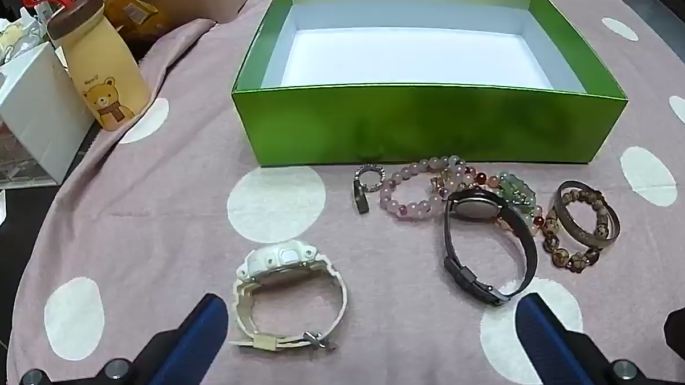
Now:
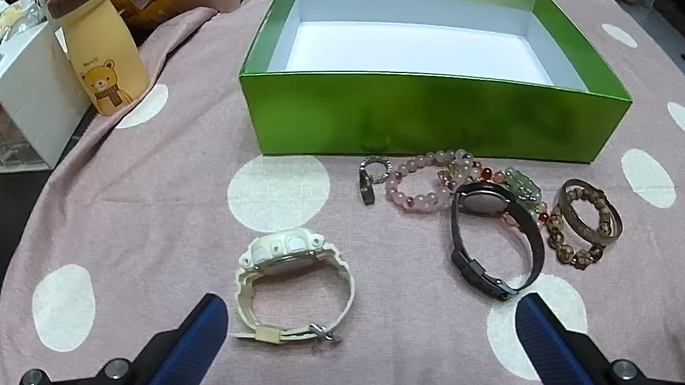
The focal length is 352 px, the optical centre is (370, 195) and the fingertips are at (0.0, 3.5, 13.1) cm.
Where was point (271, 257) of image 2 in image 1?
[265, 269]
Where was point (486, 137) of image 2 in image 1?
[480, 142]
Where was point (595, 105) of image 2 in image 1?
[591, 106]
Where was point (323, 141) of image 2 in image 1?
[318, 152]
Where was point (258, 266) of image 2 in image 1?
[254, 278]
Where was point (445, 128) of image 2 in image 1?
[439, 135]
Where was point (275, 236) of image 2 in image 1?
[270, 248]
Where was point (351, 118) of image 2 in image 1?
[345, 129]
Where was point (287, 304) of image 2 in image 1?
[284, 313]
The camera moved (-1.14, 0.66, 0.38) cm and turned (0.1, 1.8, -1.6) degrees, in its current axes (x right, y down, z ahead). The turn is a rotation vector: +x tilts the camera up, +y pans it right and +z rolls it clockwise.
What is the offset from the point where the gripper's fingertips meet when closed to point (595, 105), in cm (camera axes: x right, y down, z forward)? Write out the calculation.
In image 1: (591, 106)
Lens distortion: too large to triangulate
Estimated depth ≈ 20.4 cm
Right of the camera ≈ 15.8 cm
Down from the camera ≈ -6.3 cm
Offset = (right, down, depth) − fingertips = (15.8, -6.3, 20.4) − (0.0, 3.5, 13.1) = (15.8, -9.8, 7.3) cm
Would closing now pinch that exact spot? no
